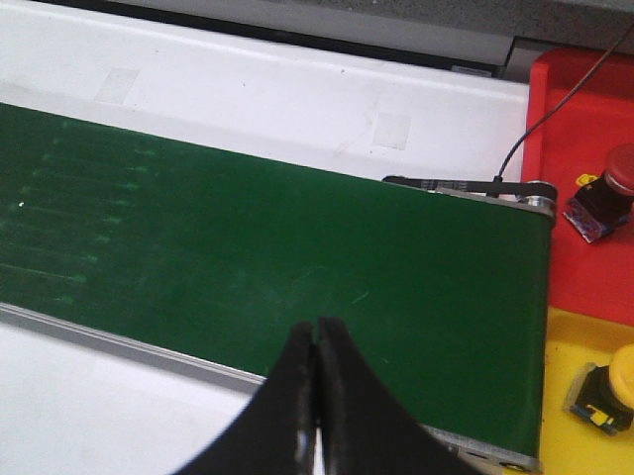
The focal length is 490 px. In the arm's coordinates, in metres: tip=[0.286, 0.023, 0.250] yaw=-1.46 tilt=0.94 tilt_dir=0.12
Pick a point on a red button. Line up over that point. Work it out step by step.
Red button: at (619, 165)
Spot straight below the gripper: (333, 460)
Gap right in the picture ~ 0.198 m
Gap up in the picture ~ 0.174 m
Picture right, in the arm's axes = (cos(yaw), sin(yaw)) = (cos(-1.46), sin(-1.46)) = (0.111, -0.994)
Picture up, in the arm's axes = (-sin(yaw), cos(yaw)) = (0.994, 0.111)
Move = gap right * picture right + gap up * picture up = 0.198 * (0.111, -0.994) + 0.174 * (0.994, 0.111) = (0.195, -0.177) m
Target = tip + move = (0.286, 0.023) + (0.195, -0.177) = (0.481, -0.154) m
Distance to move = sqrt(0.195**2 + (-0.177)**2) = 0.263 m
Lined up before the move (within 0.02 m)? 0.263 >= 0.02, so no
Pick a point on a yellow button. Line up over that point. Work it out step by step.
Yellow button: at (621, 366)
Spot straight below the gripper: (333, 460)
Gap right in the picture ~ 0.158 m
Gap up in the picture ~ 0.042 m
Picture right, in the arm's axes = (cos(yaw), sin(yaw)) = (cos(-1.46), sin(-1.46)) = (0.111, -0.994)
Picture up, in the arm's axes = (-sin(yaw), cos(yaw)) = (0.994, 0.111)
Move = gap right * picture right + gap up * picture up = 0.158 * (0.111, -0.994) + 0.042 * (0.994, 0.111) = (0.059, -0.152) m
Target = tip + move = (0.286, 0.023) + (0.059, -0.152) = (0.345, -0.129) m
Distance to move = sqrt(0.059**2 + (-0.152)**2) = 0.163 m
Lined up before the move (within 0.02 m)? 0.163 >= 0.02, so no
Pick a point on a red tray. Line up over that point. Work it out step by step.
Red tray: at (590, 274)
Spot straight below the gripper: (333, 460)
Gap right in the picture ~ 0.199 m
Gap up in the picture ~ 0.132 m
Picture right, in the arm's axes = (cos(yaw), sin(yaw)) = (cos(-1.46), sin(-1.46)) = (0.111, -0.994)
Picture up, in the arm's axes = (-sin(yaw), cos(yaw)) = (0.994, 0.111)
Move = gap right * picture right + gap up * picture up = 0.199 * (0.111, -0.994) + 0.132 * (0.994, 0.111) = (0.153, -0.183) m
Target = tip + move = (0.286, 0.023) + (0.153, -0.183) = (0.439, -0.160) m
Distance to move = sqrt(0.153**2 + (-0.183)**2) = 0.239 m
Lined up before the move (within 0.02 m)? 0.239 >= 0.02, so no
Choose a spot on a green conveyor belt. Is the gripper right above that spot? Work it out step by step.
Green conveyor belt: at (179, 246)
Spot straight below the gripper: (333, 460)
Gap right in the picture ~ -0.095 m
Gap up in the picture ~ 0.127 m
Picture right, in the arm's axes = (cos(yaw), sin(yaw)) = (cos(-1.46), sin(-1.46)) = (0.111, -0.994)
Picture up, in the arm's axes = (-sin(yaw), cos(yaw)) = (0.994, 0.111)
Move = gap right * picture right + gap up * picture up = -0.095 * (0.111, -0.994) + 0.127 * (0.994, 0.111) = (0.116, 0.109) m
Target = tip + move = (0.286, 0.023) + (0.116, 0.109) = (0.402, 0.132) m
Distance to move = sqrt(0.116**2 + 0.109**2) = 0.159 m
Lined up (within 0.02 m)? 0.159 >= 0.02, so no
